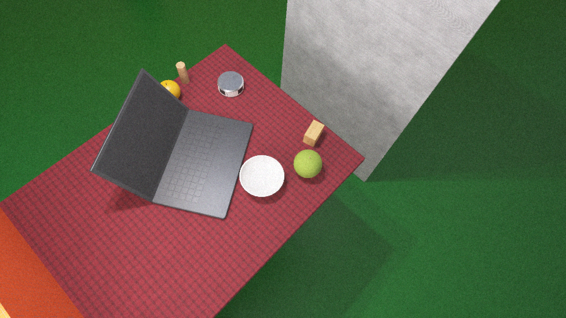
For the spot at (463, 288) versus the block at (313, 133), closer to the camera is the block at (313, 133).
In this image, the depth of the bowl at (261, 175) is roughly 102.3 cm.
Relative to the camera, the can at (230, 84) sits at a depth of 111.7 cm.
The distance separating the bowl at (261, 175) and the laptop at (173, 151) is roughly 27.2 cm.
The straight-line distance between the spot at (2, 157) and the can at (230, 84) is 153.4 cm.
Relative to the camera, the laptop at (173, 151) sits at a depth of 103.0 cm.
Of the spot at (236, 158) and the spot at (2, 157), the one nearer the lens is the spot at (236, 158).
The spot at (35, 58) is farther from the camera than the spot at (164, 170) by 113.1 cm.
